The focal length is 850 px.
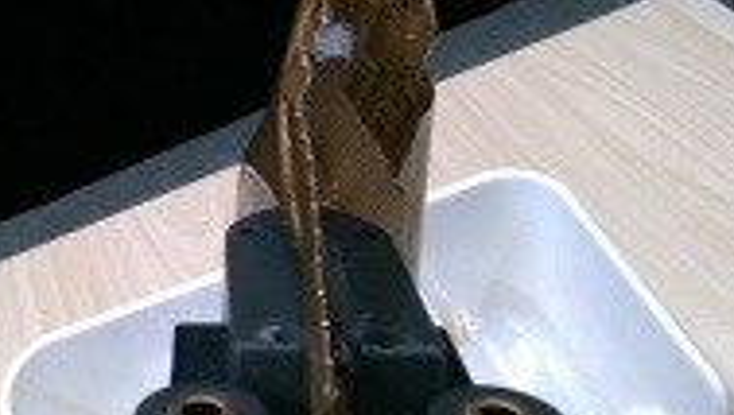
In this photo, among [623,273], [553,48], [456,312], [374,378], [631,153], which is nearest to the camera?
[374,378]

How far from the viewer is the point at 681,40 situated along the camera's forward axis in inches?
21.83

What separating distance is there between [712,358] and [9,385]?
30.1 centimetres

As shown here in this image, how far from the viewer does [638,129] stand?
50.6 centimetres

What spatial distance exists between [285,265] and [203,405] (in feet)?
0.091

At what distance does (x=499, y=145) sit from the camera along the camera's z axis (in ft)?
1.673

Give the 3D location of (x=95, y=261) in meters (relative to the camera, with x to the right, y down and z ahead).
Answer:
(-0.161, 0.032, 0.482)

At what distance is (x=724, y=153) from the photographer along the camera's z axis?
1.595ft

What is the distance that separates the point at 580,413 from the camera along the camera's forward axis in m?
0.379

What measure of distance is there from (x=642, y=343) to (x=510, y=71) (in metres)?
0.266

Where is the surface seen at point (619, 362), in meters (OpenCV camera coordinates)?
(0.096, 0.061, 0.353)

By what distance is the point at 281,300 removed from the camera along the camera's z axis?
0.088 meters

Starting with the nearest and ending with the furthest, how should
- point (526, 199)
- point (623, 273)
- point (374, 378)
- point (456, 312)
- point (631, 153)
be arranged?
point (374, 378)
point (623, 273)
point (526, 199)
point (456, 312)
point (631, 153)

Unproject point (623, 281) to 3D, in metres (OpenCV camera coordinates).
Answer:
(0.089, 0.026, 0.321)

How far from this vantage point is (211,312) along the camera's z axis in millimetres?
347

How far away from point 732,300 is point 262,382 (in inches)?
15.09

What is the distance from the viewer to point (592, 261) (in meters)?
0.342

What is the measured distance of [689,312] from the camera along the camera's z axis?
0.419 metres

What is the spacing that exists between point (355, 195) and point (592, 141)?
15.97 inches

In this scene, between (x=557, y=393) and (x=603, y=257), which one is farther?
(x=557, y=393)

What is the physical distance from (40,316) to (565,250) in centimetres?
28.3

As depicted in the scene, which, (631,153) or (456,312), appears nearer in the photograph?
(456,312)

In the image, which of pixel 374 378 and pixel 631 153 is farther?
pixel 631 153
